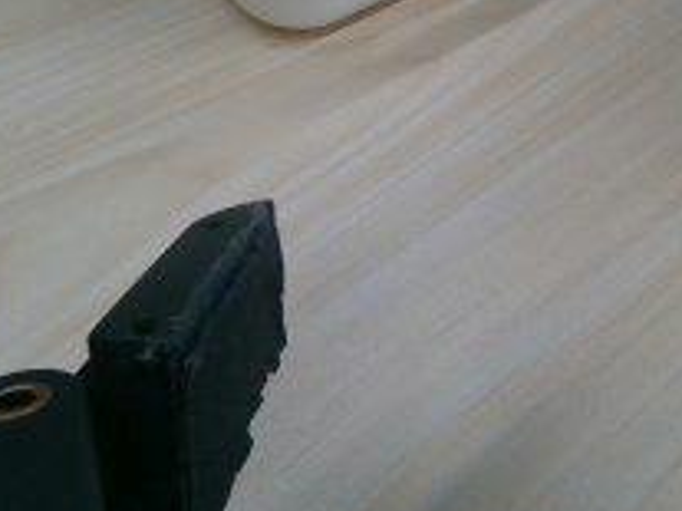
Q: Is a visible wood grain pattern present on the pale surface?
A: Yes, the pale surface shows a visible wood grain pattern.
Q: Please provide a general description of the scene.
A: The photo shows a light surface with a diagonal wood grain. A dark gripper finger with a ragged edge extends into view at the lower left, and part of a white, rounded object is visible at the top edge. The rest of the surface is clear.
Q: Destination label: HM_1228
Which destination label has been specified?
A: The specified destination label is HM_1228.
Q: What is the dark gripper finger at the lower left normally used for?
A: A gripper finger is normally used for grasping and holding objects.
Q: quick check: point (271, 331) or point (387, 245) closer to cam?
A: point (271, 331)
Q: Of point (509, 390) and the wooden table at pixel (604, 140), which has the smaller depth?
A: point (509, 390)
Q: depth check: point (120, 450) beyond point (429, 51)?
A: no
